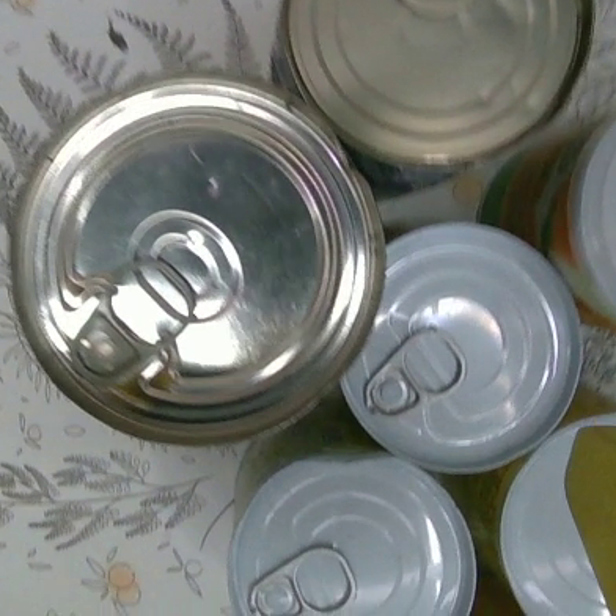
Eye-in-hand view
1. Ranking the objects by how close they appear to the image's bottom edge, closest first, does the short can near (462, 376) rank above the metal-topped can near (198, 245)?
yes
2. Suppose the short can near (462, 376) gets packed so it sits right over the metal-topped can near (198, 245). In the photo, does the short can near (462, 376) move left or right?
left
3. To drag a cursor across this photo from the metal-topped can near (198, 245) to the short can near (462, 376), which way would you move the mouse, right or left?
right
